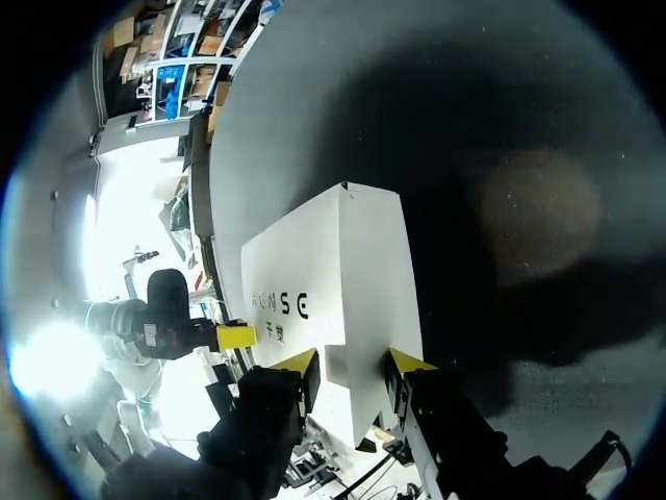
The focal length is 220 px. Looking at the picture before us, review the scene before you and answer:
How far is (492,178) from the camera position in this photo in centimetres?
8.1

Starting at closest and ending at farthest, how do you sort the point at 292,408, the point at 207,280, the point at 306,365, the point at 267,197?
1. the point at 292,408
2. the point at 306,365
3. the point at 267,197
4. the point at 207,280

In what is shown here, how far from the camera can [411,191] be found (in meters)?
0.116

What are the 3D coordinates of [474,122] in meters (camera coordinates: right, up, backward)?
(0.062, 0.072, -0.078)

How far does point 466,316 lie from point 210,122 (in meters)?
2.158

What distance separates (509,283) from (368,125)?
12.8 centimetres

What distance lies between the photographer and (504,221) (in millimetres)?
81

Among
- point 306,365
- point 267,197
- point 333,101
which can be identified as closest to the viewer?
point 306,365

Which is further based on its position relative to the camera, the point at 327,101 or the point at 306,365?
the point at 327,101

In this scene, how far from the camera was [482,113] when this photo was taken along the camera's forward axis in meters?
0.073

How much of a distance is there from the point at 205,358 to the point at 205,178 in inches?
96.05

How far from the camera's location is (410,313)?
4.82 inches

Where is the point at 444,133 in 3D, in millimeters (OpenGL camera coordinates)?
(51, 70, -92)

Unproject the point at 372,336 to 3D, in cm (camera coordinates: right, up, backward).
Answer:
(1.1, -3.4, -10.3)

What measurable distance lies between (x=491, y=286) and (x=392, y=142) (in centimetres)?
9.9

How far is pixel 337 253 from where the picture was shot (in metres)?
0.097

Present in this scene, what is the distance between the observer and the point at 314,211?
0.364ft

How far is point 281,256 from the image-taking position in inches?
5.81

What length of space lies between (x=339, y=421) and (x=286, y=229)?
0.125 metres

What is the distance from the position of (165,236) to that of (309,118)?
315.0cm

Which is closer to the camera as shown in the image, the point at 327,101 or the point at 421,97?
the point at 421,97

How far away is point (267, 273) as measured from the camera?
0.562 feet

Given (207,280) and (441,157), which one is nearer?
(441,157)
